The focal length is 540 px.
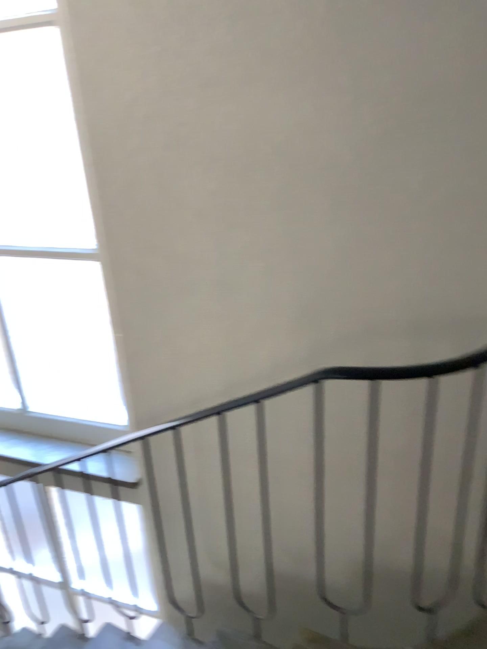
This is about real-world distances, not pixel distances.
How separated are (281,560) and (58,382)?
1.42m

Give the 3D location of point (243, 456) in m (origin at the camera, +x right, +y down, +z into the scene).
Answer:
(0.00, 0.54, 2.09)

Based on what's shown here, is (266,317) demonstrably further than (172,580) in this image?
No

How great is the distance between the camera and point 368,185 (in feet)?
5.04

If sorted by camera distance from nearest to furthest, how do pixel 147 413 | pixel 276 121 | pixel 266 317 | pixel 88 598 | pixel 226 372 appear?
pixel 276 121 → pixel 266 317 → pixel 226 372 → pixel 147 413 → pixel 88 598

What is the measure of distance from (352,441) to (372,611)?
79cm

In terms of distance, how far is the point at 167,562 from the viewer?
97.4 inches

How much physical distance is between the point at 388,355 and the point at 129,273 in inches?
37.5

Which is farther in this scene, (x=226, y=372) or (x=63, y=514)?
(x=63, y=514)

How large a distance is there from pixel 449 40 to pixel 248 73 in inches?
21.0

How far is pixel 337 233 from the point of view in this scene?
5.32ft

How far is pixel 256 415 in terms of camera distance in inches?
75.1

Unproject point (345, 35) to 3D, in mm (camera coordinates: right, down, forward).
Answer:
(270, -741, 1414)

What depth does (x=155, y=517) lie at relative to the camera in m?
2.38

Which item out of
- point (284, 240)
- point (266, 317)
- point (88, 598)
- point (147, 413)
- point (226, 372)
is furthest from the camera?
point (88, 598)

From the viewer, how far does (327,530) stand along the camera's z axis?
2070 millimetres

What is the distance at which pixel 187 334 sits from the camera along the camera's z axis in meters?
1.96

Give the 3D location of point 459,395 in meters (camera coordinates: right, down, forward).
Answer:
(0.67, 0.24, 1.67)

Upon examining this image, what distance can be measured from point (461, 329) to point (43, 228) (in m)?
1.74

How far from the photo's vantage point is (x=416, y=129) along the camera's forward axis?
143 cm

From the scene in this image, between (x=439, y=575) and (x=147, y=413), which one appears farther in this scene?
(x=147, y=413)

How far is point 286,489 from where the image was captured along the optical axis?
207 centimetres

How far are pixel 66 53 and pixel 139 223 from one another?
576mm
